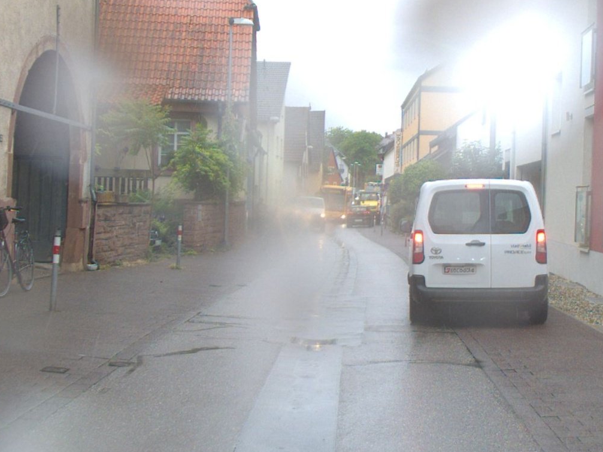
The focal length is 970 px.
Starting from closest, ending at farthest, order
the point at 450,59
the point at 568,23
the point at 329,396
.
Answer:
the point at 329,396
the point at 568,23
the point at 450,59

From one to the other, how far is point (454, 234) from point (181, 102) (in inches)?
719

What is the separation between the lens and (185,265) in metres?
21.8

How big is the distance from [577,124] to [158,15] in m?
16.4

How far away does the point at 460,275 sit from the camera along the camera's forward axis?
11885 mm

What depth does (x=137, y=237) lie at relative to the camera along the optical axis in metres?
21.7

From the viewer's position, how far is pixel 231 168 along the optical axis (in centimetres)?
2807

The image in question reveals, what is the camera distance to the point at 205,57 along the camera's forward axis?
99.4ft

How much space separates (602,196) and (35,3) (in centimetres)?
1006

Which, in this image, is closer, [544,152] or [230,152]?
[544,152]

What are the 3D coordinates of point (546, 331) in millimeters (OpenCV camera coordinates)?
(2917, 1196, 11383)

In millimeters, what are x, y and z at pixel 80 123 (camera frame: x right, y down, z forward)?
(-4118, -1826, 18342)

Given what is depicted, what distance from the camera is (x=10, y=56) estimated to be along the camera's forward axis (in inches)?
570

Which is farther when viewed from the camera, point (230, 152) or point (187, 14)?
point (187, 14)

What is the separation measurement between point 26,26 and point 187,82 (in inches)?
573

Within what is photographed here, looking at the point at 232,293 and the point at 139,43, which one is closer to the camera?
the point at 232,293

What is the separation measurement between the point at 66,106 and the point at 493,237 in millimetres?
10083

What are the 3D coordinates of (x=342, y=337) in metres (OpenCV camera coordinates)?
(0.49, 1.26, 11.53)

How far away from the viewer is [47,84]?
18.8m

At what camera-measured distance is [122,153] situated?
2810 centimetres

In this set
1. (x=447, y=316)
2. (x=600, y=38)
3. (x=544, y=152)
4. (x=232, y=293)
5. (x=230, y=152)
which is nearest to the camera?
(x=447, y=316)

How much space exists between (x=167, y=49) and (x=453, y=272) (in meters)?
20.3

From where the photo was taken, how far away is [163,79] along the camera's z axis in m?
29.6
